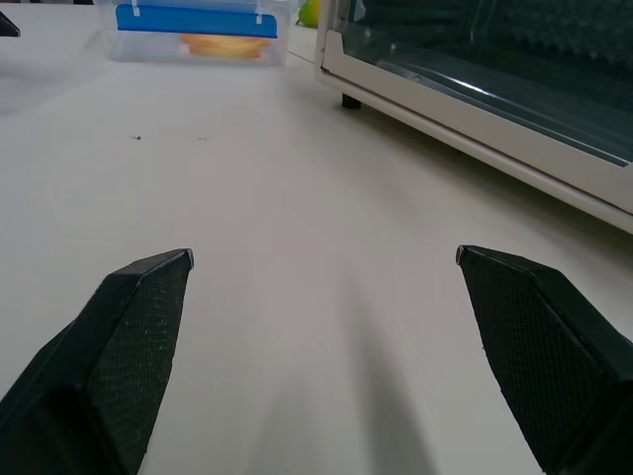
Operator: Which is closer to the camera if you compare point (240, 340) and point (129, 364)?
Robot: point (129, 364)
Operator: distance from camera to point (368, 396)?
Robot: 5.1 inches
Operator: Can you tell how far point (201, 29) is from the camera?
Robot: 15.1 inches
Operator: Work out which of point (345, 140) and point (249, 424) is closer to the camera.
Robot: point (249, 424)
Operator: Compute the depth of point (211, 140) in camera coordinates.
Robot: 10.8 inches
